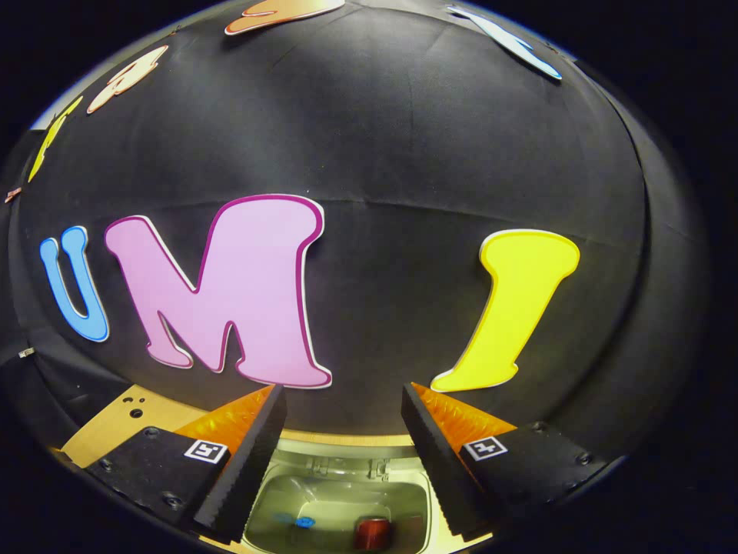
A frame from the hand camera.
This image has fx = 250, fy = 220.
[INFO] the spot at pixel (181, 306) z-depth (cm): 25.8
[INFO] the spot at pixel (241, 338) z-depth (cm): 28.1
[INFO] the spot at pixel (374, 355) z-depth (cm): 30.0
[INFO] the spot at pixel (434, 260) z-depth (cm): 24.8
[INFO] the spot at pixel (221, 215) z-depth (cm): 21.7
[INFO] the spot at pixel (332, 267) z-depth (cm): 24.8
